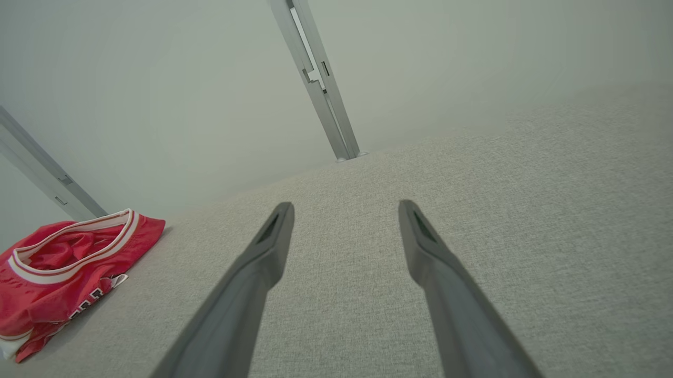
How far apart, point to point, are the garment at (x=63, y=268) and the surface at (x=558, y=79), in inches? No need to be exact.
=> 40 in
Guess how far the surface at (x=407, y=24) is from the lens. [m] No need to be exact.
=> 0.58 m
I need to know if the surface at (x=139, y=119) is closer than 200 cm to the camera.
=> Yes
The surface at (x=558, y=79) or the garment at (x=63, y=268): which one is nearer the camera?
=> The garment at (x=63, y=268)
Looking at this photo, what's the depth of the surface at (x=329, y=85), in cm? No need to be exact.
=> 67 cm
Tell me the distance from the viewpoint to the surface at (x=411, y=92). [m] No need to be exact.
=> 0.66 m
